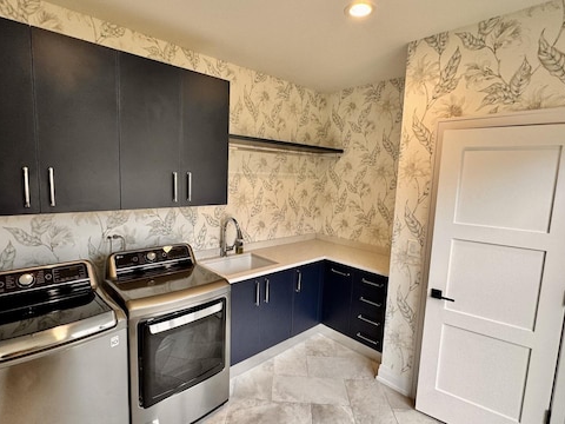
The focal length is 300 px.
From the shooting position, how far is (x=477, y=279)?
6.16 ft

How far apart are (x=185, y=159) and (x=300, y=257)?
1399 mm

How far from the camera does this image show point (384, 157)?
9.97ft

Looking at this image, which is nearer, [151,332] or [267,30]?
[151,332]

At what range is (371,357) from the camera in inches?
108

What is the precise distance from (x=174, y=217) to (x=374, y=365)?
2.15 metres

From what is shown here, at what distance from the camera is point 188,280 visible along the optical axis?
6.44 ft

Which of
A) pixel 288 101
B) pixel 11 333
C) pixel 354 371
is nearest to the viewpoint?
pixel 11 333

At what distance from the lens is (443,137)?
1.95 metres

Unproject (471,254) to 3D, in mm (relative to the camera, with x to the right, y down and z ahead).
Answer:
(1175, 268, 1889)

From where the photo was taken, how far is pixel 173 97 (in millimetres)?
1959

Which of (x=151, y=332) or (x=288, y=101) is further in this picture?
(x=288, y=101)

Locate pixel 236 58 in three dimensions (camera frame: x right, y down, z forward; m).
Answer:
(-0.39, -1.29, 2.52)

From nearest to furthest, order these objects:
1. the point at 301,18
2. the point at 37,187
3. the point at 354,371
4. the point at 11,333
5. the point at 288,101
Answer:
the point at 11,333 < the point at 37,187 < the point at 301,18 < the point at 354,371 < the point at 288,101

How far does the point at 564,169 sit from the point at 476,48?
86cm

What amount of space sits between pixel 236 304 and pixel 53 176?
1.44 metres

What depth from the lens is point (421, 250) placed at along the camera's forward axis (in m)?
2.15

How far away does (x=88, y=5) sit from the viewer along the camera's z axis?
1759 mm

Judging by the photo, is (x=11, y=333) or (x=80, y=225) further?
(x=80, y=225)

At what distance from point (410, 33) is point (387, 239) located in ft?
5.98

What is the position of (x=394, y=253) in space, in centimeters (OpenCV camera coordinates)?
(85, 32, 229)

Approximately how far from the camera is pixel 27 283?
1569 millimetres

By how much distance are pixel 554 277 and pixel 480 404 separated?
0.93 metres
